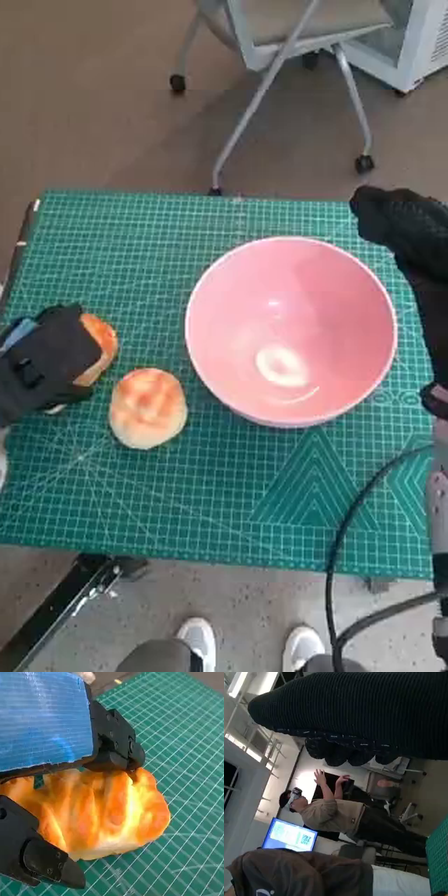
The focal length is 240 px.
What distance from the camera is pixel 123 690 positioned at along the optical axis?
0.901ft

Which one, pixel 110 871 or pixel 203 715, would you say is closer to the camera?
pixel 110 871

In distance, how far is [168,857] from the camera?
17.0 cm

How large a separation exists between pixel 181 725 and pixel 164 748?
4.2 cm

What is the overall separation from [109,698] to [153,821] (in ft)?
0.548

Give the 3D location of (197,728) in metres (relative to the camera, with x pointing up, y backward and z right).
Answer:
(0.057, -0.257, 0.088)

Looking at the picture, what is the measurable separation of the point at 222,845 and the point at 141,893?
75 millimetres

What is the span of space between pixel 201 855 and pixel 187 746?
4.28 inches

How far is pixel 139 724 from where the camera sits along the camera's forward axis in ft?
0.806

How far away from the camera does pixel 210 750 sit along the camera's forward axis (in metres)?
0.240

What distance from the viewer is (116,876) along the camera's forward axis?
156 mm

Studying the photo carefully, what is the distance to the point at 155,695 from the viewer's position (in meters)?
0.279

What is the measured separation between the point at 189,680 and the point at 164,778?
167 mm

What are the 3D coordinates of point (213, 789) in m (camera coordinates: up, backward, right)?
(-0.005, -0.213, 0.088)

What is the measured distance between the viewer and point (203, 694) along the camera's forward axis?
295mm

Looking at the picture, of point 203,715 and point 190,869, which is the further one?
point 203,715

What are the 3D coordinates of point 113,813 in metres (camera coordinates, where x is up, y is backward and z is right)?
(-0.016, -0.132, 0.000)

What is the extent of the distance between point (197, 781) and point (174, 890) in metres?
0.099

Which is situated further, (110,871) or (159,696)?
(159,696)

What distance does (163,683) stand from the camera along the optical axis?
29.6cm

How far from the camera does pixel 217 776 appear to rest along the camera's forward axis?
0.222m
